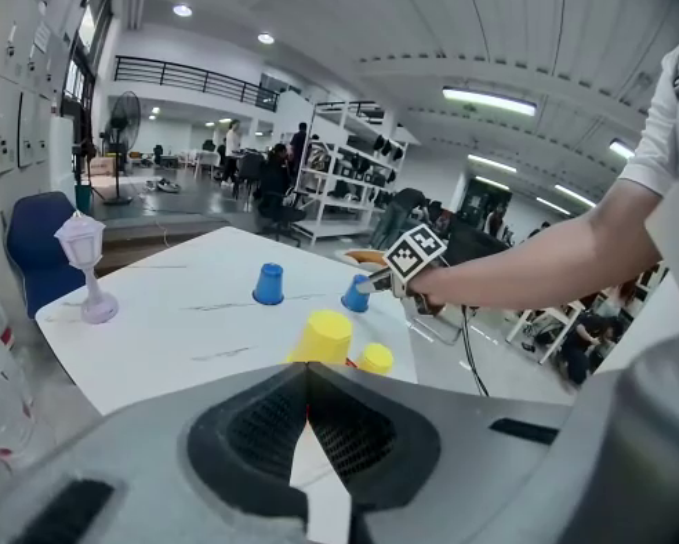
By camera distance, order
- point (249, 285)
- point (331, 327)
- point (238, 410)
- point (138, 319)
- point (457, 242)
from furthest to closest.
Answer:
point (457, 242) → point (249, 285) → point (138, 319) → point (331, 327) → point (238, 410)

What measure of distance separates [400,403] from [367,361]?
23.8cm

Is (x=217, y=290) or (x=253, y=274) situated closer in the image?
(x=217, y=290)

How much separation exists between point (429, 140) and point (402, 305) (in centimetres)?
552.4

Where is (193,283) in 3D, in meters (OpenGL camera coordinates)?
(-0.332, -0.031, -0.408)

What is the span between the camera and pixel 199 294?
38.4 centimetres

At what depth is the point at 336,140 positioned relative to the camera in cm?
250.3

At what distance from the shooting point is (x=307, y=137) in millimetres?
2618

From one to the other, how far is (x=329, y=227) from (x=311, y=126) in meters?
1.591

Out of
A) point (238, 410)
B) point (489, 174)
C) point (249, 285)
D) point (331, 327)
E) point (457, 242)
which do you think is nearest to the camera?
point (238, 410)

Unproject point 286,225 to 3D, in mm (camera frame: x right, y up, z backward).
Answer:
(-715, 634, -2724)

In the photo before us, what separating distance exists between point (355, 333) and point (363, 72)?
3854 mm

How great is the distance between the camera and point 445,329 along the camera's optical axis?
2.029 meters

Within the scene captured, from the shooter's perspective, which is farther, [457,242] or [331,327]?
[457,242]

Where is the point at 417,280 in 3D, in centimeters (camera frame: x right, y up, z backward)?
(14.2, -1.7, -37.6)

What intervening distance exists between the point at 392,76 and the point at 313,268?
3.725 m

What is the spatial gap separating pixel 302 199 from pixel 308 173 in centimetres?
39.8

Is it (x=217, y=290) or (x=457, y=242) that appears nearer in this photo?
(x=217, y=290)

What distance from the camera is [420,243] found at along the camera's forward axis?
357 millimetres

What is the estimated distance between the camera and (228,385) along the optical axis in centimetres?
7.4

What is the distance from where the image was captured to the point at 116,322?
237 millimetres

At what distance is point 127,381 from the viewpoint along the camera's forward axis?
0.180m

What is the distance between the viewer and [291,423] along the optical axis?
9.0 cm
